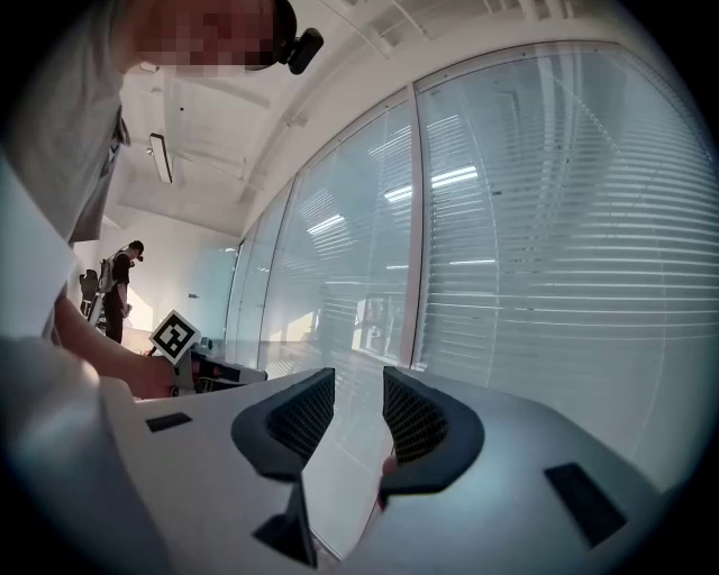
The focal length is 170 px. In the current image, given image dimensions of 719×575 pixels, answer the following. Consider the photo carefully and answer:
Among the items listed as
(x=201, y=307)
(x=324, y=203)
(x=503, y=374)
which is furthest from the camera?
(x=201, y=307)

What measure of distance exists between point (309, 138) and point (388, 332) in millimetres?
1849

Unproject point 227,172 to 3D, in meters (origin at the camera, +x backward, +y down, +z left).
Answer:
(-2.428, -2.195, 2.510)

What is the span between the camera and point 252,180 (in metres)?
2.78

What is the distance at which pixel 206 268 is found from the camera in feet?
9.59

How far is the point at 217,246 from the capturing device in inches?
122.10

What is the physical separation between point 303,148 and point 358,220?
1.43 meters

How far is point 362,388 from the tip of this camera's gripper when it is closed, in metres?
0.41

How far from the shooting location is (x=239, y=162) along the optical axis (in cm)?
224.2

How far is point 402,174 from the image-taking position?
18.68 inches

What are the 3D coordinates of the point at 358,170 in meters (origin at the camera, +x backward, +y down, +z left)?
(-0.660, -0.509, -0.005)

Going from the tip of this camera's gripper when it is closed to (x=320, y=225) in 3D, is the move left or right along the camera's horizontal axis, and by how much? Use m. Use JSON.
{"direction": "left", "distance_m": 0.171}

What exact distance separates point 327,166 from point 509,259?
1033 mm

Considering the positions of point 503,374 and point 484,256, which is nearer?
point 503,374

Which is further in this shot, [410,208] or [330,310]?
[330,310]

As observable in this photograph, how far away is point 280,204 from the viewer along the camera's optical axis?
1.42 m

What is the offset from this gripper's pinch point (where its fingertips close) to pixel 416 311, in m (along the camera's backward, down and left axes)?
(-0.260, 0.004, -0.138)

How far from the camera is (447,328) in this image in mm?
334

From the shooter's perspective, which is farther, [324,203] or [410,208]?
[324,203]

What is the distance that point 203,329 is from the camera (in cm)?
281.9

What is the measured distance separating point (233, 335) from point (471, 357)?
2.79m

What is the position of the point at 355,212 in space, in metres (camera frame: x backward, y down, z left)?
(-0.609, -0.276, 0.009)

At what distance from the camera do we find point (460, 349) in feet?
1.00

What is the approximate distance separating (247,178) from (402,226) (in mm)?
3602

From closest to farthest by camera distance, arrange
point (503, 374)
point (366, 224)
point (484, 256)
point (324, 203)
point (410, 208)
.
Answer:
1. point (503, 374)
2. point (484, 256)
3. point (410, 208)
4. point (366, 224)
5. point (324, 203)

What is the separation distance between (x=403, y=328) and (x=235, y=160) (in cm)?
369.4

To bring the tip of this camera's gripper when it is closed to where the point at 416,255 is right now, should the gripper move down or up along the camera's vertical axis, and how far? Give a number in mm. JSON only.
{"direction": "up", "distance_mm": 126}
